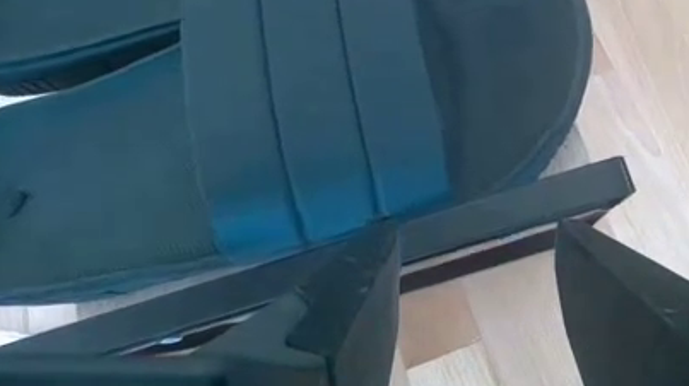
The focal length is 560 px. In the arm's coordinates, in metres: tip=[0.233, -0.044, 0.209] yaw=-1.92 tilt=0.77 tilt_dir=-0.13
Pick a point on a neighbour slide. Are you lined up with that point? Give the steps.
Neighbour slide: at (62, 217)
Where the gripper would land if it went straight down: (525, 345)
Offset right in the image ≈ -0.150 m
Offset up in the image ≈ 0.030 m
Image right, in the arm's axes = (cos(yaw), sin(yaw)) = (cos(-1.92), sin(-1.92)) = (-0.342, -0.940)
Image up, in the arm's axes = (-sin(yaw), cos(yaw)) = (0.940, -0.342)
Move = offset right × image right + offset up × image up = -0.150 × (-0.342, -0.940) + 0.030 × (0.940, -0.342) = (0.080, 0.131) m
New position = tip + move = (0.233, -0.044) + (0.080, 0.131) = (0.313, 0.087) m
Distance to move = √(0.080² + 0.131²) = 0.153 m
Lined up (within 0.02 m)? 0.153 ≥ 0.02, so no
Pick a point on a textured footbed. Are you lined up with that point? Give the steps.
Textured footbed: at (55, 2)
Where the gripper would land if it went straight down: (525, 345)
Offset right in the image ≈ -0.173 m
Offset up in the image ≈ 0.120 m
Image right, in the arm's axes = (cos(yaw), sin(yaw)) = (cos(-1.92), sin(-1.92)) = (-0.342, -0.940)
Image up, in the arm's axes = (-sin(yaw), cos(yaw)) = (0.940, -0.342)
Move = offset right × image right + offset up × image up = -0.173 × (-0.342, -0.940) + 0.120 × (0.940, -0.342) = (0.172, 0.122) m
New position = tip + move = (0.233, -0.044) + (0.172, 0.122) = (0.405, 0.078) m
Distance to move = √(0.172² + 0.122²) = 0.211 m
Lined up (within 0.02 m)? 0.211 ≥ 0.02, so no
